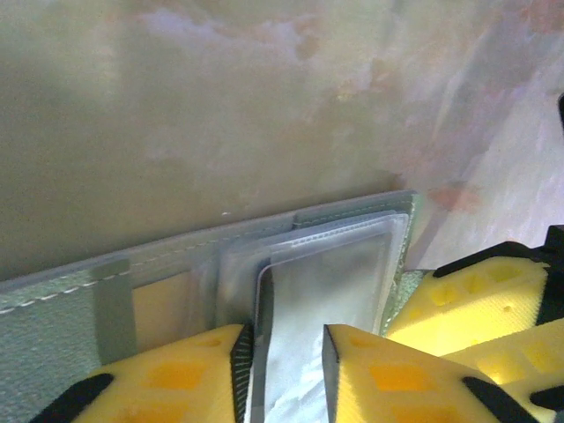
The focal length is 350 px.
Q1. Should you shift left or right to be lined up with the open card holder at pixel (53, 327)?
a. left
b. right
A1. a.

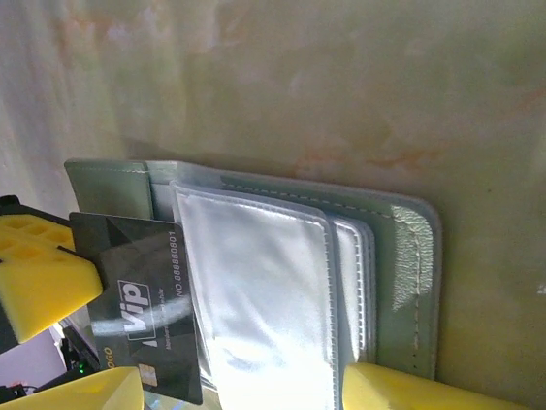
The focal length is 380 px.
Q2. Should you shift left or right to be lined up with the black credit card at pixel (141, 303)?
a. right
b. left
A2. b.

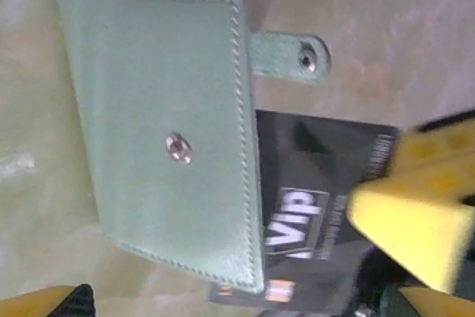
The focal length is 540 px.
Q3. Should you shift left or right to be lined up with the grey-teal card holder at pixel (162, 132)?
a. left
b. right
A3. a.

